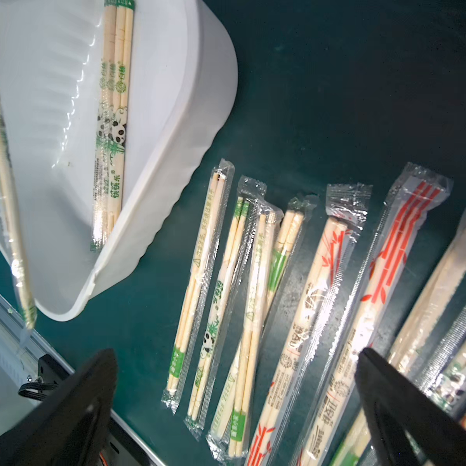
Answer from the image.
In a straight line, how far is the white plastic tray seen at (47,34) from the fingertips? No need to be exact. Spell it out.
twenty-six centimetres

